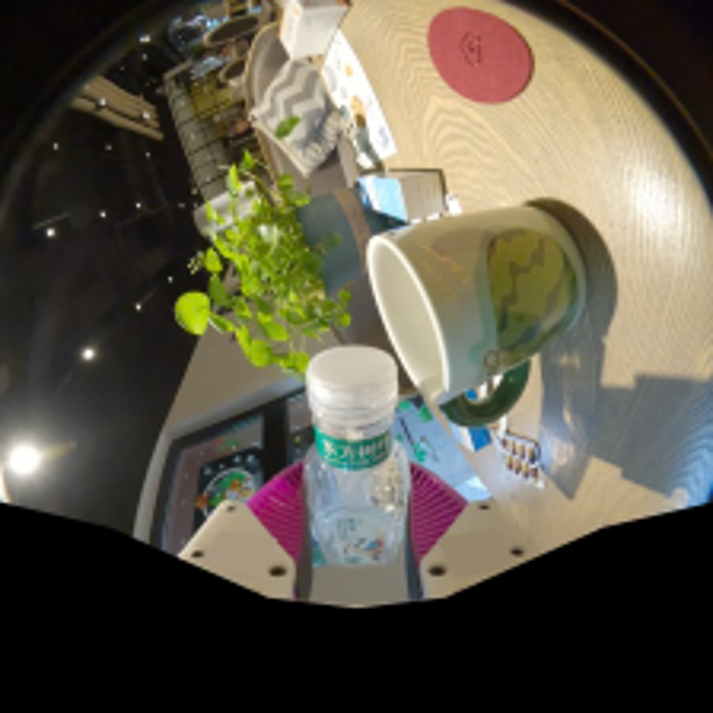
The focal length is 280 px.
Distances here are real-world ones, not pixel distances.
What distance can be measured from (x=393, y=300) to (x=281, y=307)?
0.211m

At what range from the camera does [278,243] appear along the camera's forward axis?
0.269 meters

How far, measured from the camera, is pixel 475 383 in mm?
110

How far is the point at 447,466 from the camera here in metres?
1.085

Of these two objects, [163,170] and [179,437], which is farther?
[163,170]

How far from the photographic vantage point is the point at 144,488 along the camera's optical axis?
1209 mm

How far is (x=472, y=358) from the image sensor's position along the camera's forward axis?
0.324ft

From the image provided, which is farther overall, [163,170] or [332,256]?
[163,170]

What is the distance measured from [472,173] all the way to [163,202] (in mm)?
5606

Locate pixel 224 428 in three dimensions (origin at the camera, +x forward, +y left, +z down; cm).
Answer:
(172.5, 91.6, 50.1)

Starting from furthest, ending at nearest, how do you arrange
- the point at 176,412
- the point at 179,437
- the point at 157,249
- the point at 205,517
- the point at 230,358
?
the point at 157,249
the point at 230,358
the point at 176,412
the point at 179,437
the point at 205,517

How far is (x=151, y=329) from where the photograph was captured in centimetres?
247.8

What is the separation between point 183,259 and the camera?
3.848 m

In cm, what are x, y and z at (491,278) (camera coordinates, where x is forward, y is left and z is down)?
(9.3, -5.0, -2.9)

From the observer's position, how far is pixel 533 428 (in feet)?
0.671

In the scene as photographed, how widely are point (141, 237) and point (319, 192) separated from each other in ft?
11.473

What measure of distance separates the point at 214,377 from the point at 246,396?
23.10 inches

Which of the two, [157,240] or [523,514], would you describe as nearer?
[523,514]

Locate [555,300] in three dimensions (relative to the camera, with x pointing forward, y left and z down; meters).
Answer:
(0.100, -0.089, -0.025)

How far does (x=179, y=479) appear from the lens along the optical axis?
1408 millimetres

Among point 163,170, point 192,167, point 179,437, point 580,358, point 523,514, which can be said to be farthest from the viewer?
point 192,167

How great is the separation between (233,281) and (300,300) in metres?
4.986

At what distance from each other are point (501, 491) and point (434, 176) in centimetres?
38.8
